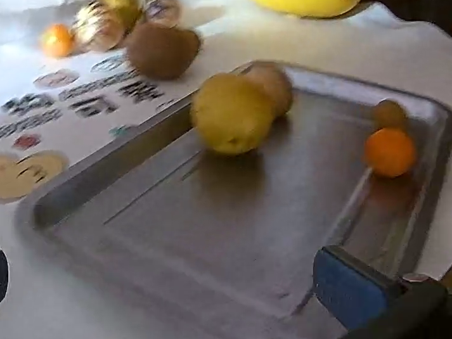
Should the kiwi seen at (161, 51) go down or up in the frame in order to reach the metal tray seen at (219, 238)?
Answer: down
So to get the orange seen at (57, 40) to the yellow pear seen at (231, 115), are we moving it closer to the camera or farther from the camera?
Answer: closer
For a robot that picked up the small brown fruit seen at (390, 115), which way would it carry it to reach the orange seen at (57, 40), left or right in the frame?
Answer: left
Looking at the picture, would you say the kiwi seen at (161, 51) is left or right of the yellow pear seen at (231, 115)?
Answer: left
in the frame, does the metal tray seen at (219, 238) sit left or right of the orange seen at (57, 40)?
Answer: right
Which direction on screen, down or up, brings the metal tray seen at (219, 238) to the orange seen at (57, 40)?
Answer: up
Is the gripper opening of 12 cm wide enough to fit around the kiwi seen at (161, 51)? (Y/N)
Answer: Y
